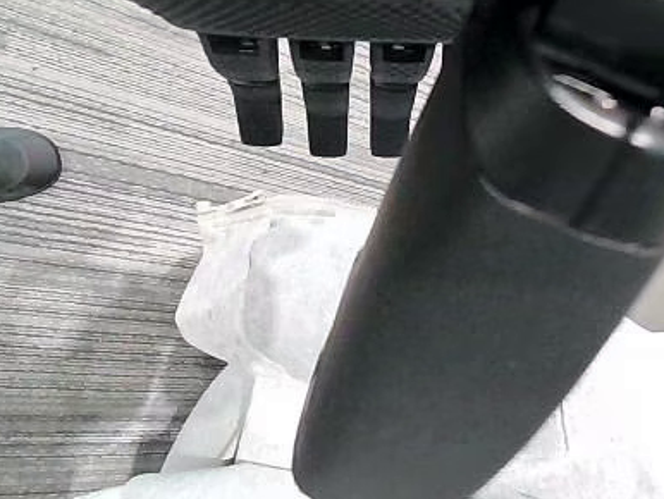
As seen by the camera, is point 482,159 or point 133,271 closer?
point 482,159

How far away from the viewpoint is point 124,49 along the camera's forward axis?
0.595 m

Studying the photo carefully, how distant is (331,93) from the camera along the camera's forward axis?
153mm

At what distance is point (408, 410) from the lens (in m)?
0.064

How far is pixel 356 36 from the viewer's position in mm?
77

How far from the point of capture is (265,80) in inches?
6.04

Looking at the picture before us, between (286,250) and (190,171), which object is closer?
(286,250)

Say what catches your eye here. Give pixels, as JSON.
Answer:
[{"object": "garment", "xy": [300, 298]}]

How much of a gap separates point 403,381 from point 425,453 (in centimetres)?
1.4

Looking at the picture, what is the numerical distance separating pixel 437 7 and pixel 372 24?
1.4 cm

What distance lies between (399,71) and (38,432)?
23.36 inches

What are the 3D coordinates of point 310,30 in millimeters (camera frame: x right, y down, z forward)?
(-3, -33, 77)

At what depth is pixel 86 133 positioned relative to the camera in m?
0.583

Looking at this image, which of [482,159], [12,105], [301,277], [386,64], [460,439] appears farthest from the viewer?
[12,105]

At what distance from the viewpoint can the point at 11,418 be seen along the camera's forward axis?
22.29 inches

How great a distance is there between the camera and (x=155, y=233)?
2.027 ft

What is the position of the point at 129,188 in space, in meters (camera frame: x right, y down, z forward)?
(-0.225, -0.070, 0.605)

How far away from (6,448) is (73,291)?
162 mm
